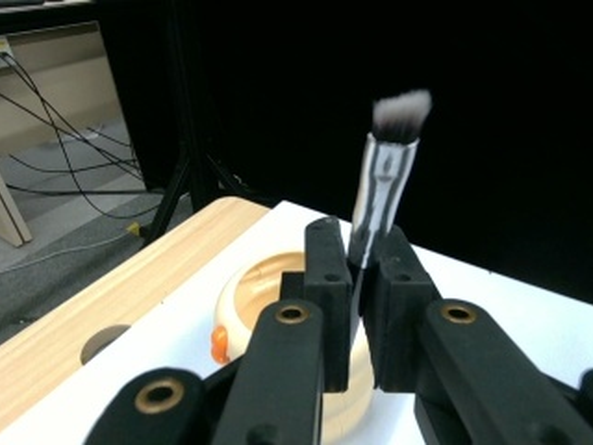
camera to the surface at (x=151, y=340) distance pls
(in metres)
0.342 m

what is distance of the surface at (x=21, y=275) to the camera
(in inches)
55.6 in

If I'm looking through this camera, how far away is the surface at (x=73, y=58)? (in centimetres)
143.9 cm

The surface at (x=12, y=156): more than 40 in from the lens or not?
yes

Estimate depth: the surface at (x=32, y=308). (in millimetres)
1292 mm

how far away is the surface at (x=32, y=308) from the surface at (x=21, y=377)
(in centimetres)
113.4 cm

